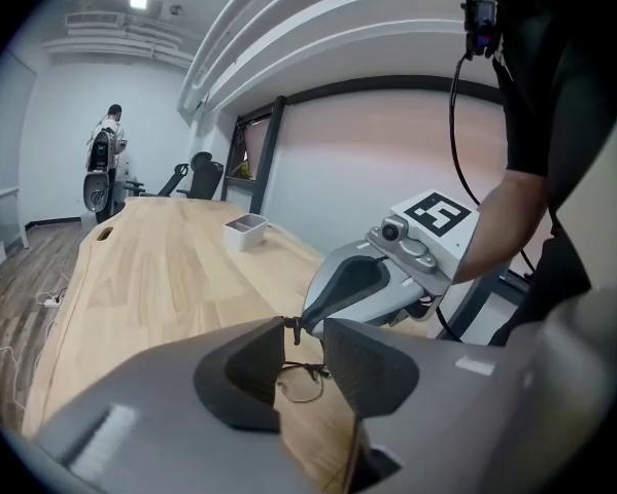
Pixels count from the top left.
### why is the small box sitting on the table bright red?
it isn't red, the small box on the table is white.

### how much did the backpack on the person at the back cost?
i can't tell what the backpack cost from a photo.

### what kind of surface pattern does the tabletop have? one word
woodgrain

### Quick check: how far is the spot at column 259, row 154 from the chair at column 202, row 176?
36.0 in

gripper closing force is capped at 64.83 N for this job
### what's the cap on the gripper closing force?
the closing force is capped at 64.83 N.

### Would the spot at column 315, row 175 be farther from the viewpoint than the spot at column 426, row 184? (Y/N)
Y

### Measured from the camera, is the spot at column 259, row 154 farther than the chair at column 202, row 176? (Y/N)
Y

